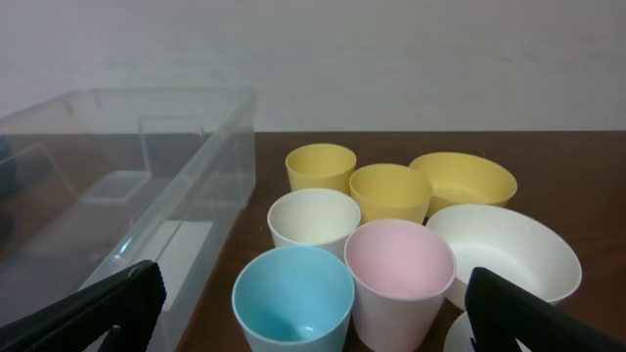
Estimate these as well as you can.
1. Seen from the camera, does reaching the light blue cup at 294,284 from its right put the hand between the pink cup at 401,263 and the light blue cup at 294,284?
Yes.
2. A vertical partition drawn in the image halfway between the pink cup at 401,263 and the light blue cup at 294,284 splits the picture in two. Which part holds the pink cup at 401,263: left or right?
Right.
